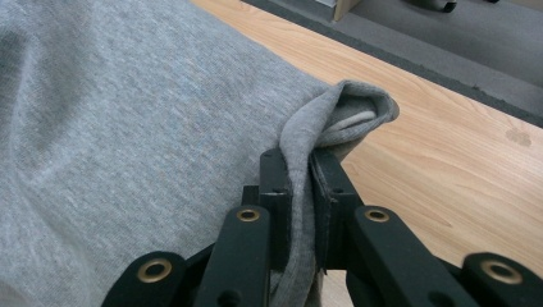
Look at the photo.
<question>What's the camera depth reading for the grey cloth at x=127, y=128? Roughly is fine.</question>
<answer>4 in.</answer>
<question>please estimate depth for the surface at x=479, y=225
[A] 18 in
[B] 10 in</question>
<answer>[B] 10 in</answer>
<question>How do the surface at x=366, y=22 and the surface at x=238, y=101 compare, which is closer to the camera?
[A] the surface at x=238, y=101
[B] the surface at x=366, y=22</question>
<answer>[A] the surface at x=238, y=101</answer>
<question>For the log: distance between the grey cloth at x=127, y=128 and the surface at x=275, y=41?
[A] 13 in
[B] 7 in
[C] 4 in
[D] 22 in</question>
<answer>[A] 13 in</answer>
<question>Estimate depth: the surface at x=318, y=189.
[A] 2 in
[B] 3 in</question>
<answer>[B] 3 in</answer>
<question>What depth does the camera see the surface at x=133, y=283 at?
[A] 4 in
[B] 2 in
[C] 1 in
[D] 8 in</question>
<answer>[B] 2 in</answer>
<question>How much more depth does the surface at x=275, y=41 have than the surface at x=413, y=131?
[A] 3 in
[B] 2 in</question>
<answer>[A] 3 in</answer>
